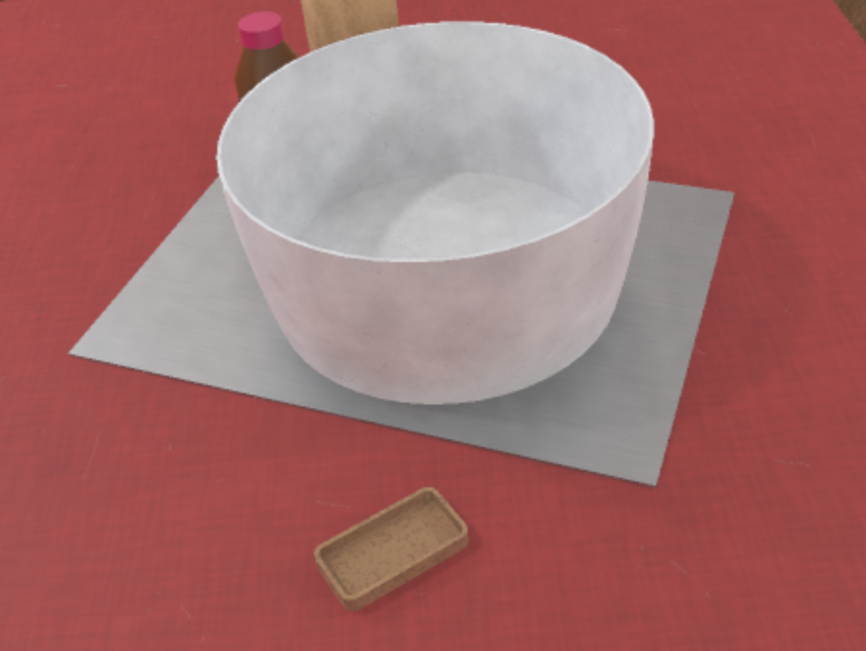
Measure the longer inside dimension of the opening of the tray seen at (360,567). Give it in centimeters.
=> 7 cm
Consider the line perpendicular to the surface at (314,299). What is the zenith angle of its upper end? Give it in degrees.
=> 85°
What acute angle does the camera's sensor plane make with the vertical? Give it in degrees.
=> 42°
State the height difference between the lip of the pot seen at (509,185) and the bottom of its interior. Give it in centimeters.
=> 11 cm
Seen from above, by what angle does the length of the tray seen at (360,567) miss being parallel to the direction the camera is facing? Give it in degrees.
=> 61°
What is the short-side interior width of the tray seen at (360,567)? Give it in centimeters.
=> 3 cm
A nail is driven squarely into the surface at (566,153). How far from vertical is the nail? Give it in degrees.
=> 81°
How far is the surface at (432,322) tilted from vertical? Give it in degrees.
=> 5°
